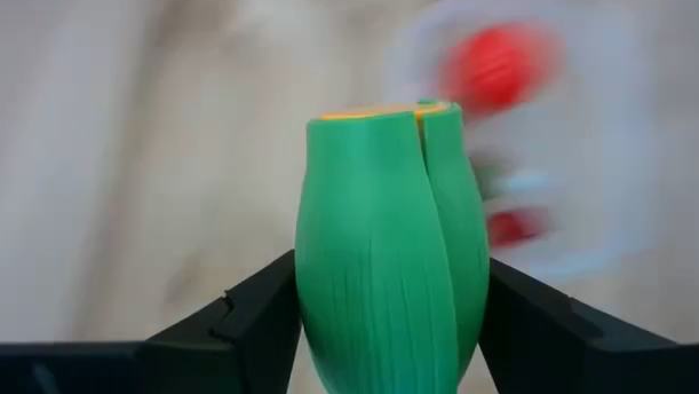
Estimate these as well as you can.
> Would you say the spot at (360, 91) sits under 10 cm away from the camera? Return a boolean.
false
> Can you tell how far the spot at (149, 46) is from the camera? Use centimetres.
Looking through the camera, the spot at (149, 46) is about 25.0 cm away.
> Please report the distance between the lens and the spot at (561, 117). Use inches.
From the viewpoint of this photo, the spot at (561, 117) is 12.2 in away.
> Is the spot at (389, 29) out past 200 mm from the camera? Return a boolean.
true
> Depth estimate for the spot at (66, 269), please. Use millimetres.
From where the picture was taken, the spot at (66, 269) is about 210 mm away.
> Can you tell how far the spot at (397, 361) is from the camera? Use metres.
The depth of the spot at (397, 361) is 0.070 m.
